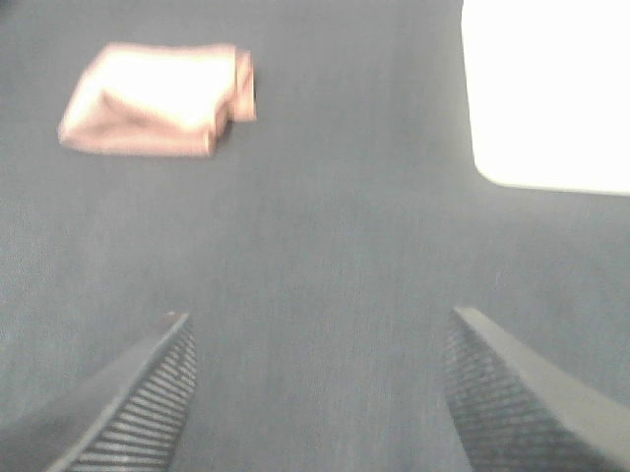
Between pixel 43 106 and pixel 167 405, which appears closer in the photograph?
pixel 167 405

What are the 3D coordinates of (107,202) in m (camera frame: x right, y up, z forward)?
(-0.197, 0.016, 0.470)

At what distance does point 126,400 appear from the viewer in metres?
0.080

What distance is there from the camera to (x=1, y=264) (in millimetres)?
427

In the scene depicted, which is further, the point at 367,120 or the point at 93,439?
the point at 367,120

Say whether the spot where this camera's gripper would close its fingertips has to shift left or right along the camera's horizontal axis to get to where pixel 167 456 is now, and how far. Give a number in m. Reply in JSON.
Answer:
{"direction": "left", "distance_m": 0.030}

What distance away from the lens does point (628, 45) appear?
568mm

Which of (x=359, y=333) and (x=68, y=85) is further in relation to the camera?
(x=68, y=85)

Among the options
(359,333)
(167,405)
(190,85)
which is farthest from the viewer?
(190,85)

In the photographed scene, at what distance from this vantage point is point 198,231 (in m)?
0.447

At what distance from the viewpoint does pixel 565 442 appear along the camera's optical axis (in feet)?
0.224

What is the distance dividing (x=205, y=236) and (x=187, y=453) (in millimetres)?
181

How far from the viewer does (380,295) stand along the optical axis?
15.97 inches

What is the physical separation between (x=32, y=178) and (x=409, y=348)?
393mm

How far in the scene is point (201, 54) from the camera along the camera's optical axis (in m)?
0.618

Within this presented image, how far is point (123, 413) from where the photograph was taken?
0.259 ft

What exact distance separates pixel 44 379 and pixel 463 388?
0.354 metres

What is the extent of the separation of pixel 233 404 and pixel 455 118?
373 mm

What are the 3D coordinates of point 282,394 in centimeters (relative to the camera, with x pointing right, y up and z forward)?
(-2.4, -12.7, 35.6)

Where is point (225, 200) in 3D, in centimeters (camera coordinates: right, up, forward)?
(-8.5, 1.8, 47.1)

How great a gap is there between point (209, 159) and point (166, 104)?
0.071 meters

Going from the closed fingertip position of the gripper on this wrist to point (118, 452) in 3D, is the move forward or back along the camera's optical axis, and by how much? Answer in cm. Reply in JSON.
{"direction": "back", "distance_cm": 4.4}

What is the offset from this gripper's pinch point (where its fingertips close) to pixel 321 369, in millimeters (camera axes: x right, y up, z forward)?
(4, -81, 247)

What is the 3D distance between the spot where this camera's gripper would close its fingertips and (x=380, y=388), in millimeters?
259

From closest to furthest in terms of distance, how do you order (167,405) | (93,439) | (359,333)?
1. (93,439)
2. (167,405)
3. (359,333)

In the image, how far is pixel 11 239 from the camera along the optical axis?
0.443 m

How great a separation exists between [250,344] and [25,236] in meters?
0.235
